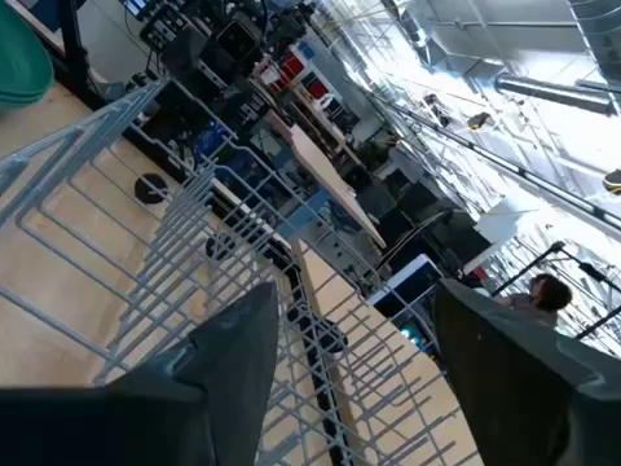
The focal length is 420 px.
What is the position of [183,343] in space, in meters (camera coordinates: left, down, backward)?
(0.022, 0.019, -0.073)

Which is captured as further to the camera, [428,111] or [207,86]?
[428,111]

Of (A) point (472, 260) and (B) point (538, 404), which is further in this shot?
(A) point (472, 260)

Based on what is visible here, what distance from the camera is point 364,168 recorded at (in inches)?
208.79

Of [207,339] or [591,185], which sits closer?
[207,339]

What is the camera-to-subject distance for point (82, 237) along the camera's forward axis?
0.39 meters

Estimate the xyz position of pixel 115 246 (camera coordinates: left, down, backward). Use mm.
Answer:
(203, 14, -438)

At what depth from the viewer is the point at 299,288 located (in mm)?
827

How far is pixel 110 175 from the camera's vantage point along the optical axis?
0.54m

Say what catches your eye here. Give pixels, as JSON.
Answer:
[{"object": "person", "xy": [541, 295]}]

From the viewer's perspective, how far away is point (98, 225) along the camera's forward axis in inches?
17.33

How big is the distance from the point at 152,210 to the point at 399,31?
218.43 inches

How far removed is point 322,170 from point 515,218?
3.43 meters

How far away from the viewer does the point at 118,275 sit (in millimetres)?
411

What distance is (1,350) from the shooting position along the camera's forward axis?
10.59 inches

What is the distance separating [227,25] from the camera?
529mm

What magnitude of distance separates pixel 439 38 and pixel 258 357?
611.0 centimetres

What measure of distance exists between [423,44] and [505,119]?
1.42 metres
